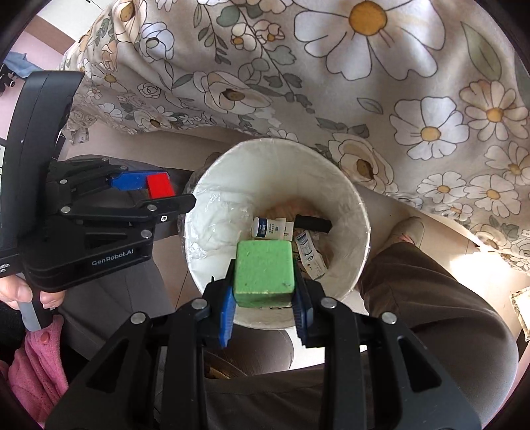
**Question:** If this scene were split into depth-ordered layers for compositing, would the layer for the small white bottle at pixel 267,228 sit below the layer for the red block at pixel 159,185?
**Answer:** yes

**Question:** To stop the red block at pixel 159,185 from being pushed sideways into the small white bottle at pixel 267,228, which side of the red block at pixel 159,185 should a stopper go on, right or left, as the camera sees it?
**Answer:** right

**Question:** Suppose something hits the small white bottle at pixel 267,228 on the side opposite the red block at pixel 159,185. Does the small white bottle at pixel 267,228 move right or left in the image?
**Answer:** left

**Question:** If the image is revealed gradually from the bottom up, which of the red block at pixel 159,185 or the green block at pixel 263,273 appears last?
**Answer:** the red block

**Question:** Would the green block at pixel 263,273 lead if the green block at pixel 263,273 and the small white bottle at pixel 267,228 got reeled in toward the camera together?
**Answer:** yes

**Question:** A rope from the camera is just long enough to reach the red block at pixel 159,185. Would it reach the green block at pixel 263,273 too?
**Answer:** yes

